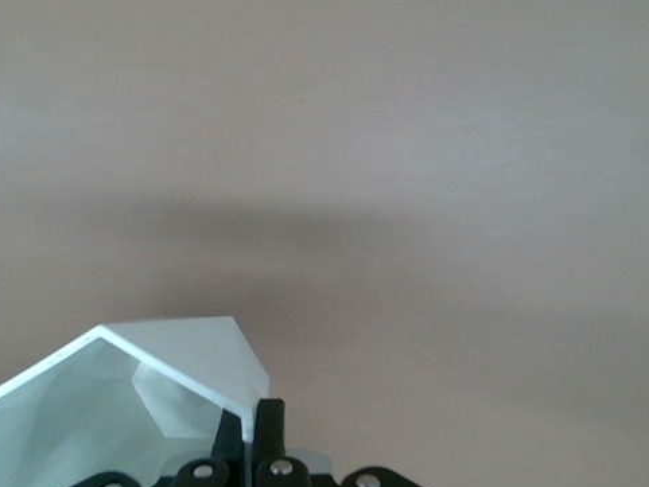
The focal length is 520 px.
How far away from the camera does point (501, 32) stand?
14.76 inches

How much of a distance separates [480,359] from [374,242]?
11.8 centimetres

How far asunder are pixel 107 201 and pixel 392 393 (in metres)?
0.281

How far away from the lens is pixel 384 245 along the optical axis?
40.2 cm

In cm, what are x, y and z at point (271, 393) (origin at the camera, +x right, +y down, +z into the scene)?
(-4.4, 12.3, 42.6)

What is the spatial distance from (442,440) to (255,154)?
0.267 metres

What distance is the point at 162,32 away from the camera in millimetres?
405

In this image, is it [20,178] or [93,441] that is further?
[20,178]

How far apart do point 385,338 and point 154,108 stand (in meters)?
0.260

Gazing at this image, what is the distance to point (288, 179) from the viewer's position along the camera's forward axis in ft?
1.329

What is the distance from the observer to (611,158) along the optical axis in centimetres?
37.5

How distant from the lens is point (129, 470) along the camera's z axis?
0.615 feet

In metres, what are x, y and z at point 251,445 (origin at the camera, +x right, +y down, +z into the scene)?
(-0.020, 0.054, 0.137)

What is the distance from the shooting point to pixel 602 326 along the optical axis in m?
0.388

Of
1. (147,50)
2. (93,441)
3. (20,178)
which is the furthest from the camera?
(20,178)

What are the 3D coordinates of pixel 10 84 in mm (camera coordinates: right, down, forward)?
(-270, -137, 425)

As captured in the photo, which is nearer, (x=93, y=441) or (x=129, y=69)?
(x=93, y=441)

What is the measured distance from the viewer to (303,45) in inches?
15.44

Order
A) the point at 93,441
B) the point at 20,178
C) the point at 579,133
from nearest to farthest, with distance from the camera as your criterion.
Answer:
the point at 93,441 → the point at 579,133 → the point at 20,178

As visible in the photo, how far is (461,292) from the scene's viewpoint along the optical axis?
1.306 ft

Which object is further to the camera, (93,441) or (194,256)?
(194,256)

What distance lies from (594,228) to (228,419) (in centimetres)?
32.8

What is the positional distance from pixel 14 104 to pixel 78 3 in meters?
0.103
